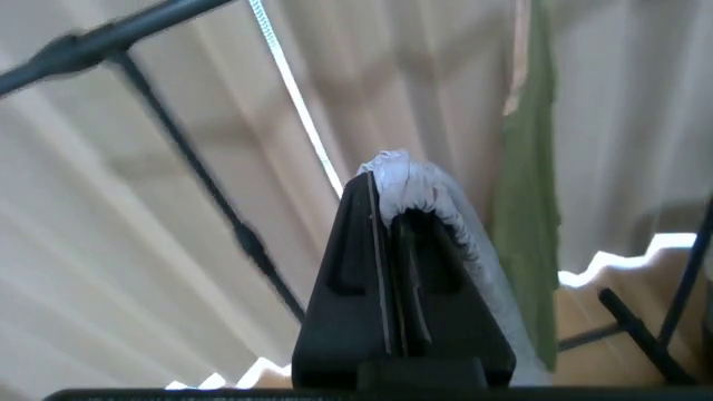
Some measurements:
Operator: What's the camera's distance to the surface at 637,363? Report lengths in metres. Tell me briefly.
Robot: From where the picture was taken, the surface at 637,363 is about 0.896 meters away.
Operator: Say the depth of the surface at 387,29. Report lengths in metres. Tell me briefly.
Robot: The distance from the camera to the surface at 387,29 is 0.559 meters.
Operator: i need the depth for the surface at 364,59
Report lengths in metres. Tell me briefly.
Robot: The camera sees the surface at 364,59 at a depth of 0.581 meters.
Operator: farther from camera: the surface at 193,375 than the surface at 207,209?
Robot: yes
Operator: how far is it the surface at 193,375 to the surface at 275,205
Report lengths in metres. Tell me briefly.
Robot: Taking depth into account, the surface at 193,375 and the surface at 275,205 are 0.701 meters apart.
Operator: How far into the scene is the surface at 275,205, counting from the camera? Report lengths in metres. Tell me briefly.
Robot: The estimated depth of the surface at 275,205 from the camera is 0.746 meters.
